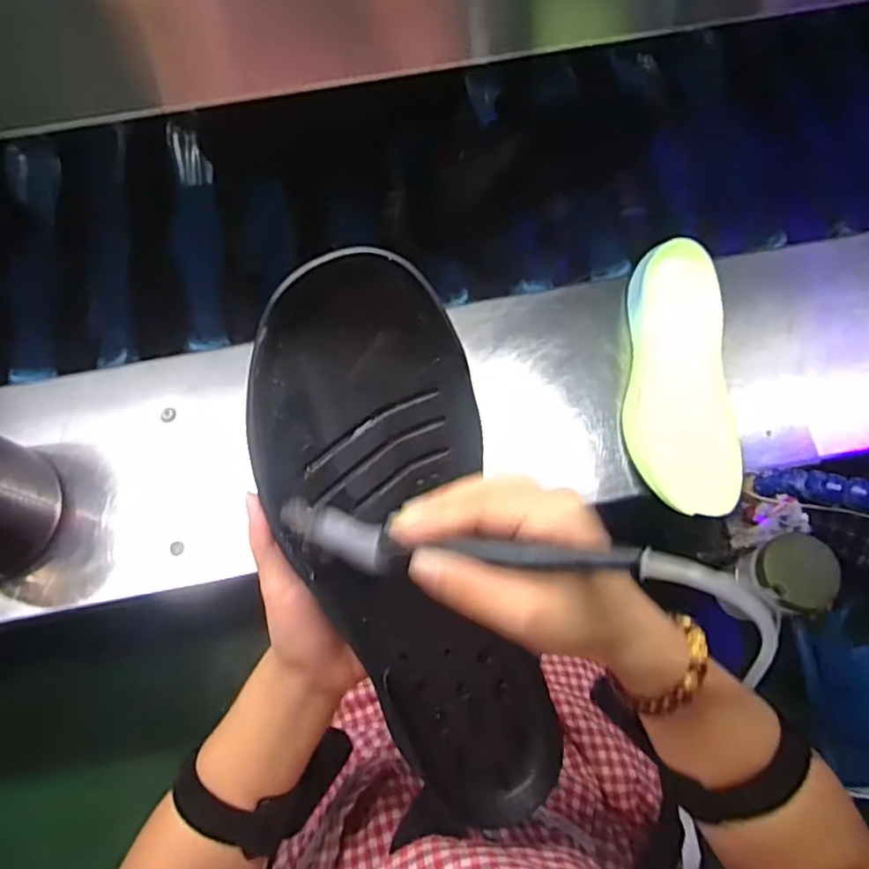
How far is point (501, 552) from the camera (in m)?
0.285
